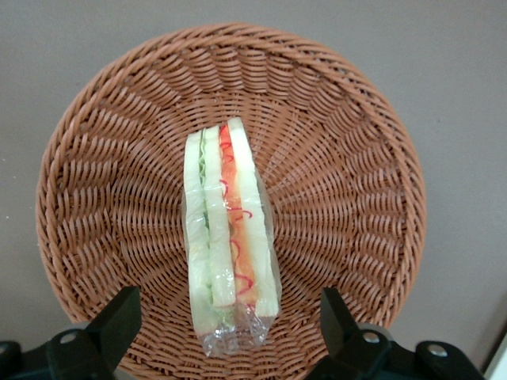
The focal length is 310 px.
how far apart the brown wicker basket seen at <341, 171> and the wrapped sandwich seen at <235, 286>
about 0.153 meters
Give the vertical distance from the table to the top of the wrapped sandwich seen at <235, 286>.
about 0.136 meters
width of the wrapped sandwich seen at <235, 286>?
about 0.052 meters
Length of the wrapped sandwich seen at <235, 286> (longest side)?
about 0.149 meters
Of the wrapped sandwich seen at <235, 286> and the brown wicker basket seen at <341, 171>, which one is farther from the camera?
the brown wicker basket
